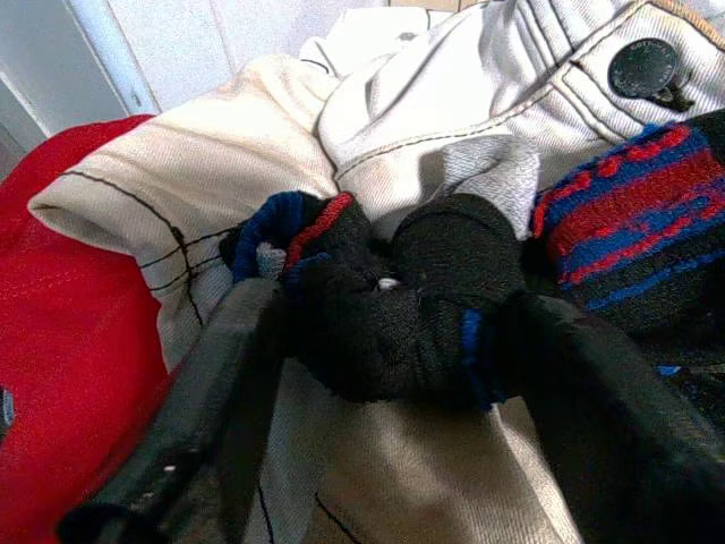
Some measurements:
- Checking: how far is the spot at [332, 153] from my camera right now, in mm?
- It's about 145 mm away.
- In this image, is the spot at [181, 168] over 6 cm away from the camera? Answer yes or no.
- yes
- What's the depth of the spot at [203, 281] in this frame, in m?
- Roughly 0.110 m.
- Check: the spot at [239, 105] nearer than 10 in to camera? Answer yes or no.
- yes
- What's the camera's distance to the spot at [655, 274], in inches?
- It's 3.8 in away.
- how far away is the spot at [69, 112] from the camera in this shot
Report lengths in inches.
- Looks like 9.2 in.
